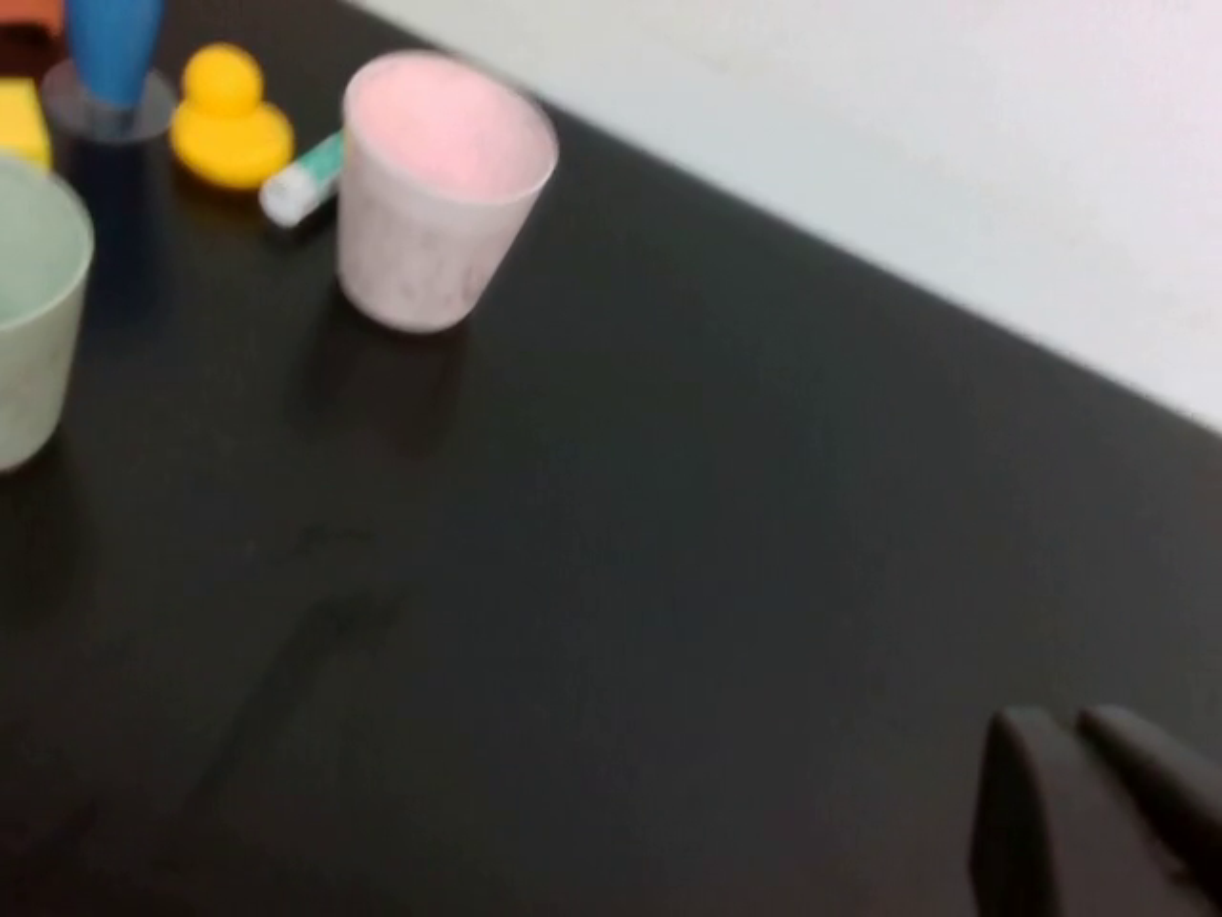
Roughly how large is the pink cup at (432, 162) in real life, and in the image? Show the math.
Actual size ~ 10.8 cm
Edge pixels: (354, 303), (481, 75)
Size in pixels = sqrt((481 - 354)**2 + (303 - 75)**2) = 261 px
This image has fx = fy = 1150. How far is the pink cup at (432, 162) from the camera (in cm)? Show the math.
Distance = focal length * actual size / size in pixels = 1150 * 10.8 / 261 = 47.6 cm
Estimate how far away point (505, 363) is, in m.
0.497
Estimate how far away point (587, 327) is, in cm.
52.8
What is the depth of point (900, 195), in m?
0.631
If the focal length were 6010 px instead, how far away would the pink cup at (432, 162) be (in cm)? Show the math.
Distance = focal length * actual size / size in pixels = 6010 * 10.8 / 261 = 248.7 cm
